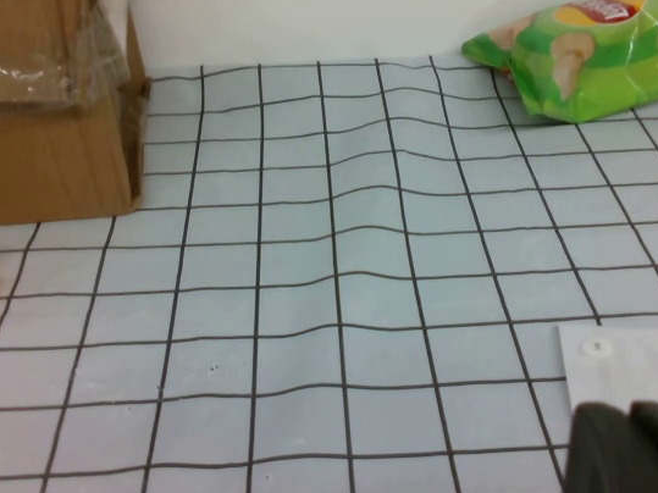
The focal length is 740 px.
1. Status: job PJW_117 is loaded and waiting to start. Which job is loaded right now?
Job PJW_117.
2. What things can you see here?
I can see a cardboard box, a green snack bag, a flat white item with a round spot on it, and a white surface with a dark grid.
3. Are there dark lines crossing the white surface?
Yes, dark lines form a grid across it.
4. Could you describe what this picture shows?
A white surface marked with a slightly wavy dark grid has a brown cardboard box at the upper left, a green snack bag at the upper right, and a flat white item near a dark gripper at the lower right.
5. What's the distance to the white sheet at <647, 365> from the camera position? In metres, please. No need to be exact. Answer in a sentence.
It's about 0.42m away.
